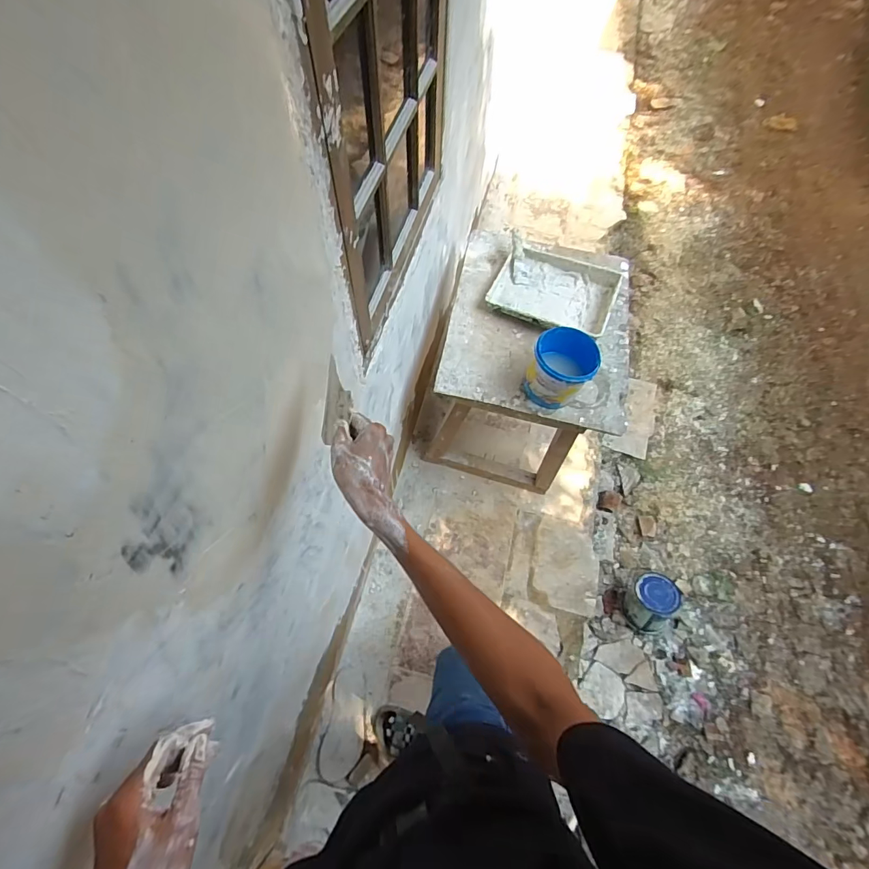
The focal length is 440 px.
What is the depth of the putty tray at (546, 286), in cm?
136.2
